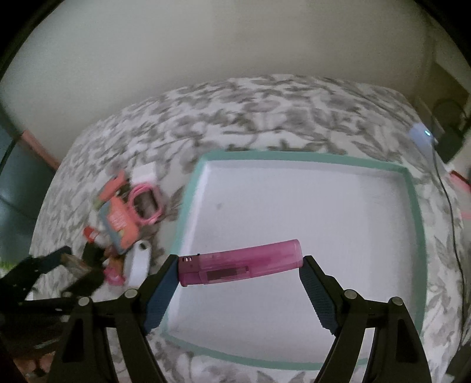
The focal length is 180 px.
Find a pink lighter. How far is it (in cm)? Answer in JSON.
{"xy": [249, 262], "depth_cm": 10.7}
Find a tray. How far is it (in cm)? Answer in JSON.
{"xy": [352, 213], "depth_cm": 18.6}
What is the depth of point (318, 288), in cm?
7.8
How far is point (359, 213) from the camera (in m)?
0.183
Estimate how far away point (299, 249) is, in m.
0.111
